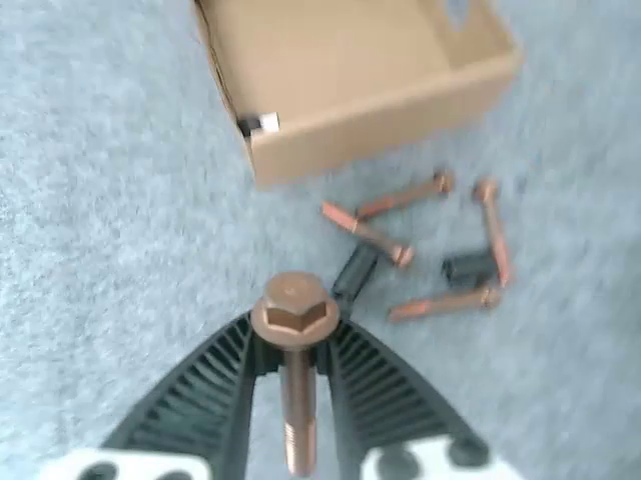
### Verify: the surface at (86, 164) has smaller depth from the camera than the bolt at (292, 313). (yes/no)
No.

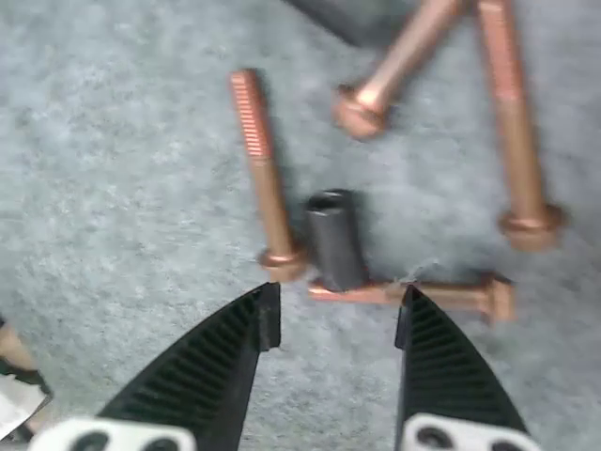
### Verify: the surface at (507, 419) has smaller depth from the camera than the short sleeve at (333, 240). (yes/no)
Yes.

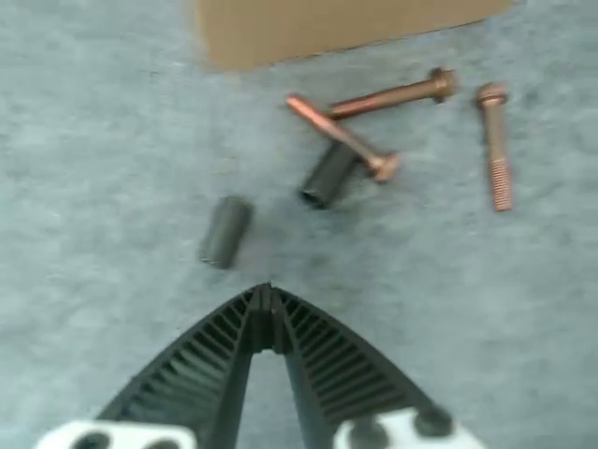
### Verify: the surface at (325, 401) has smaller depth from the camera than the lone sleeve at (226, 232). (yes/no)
Yes.

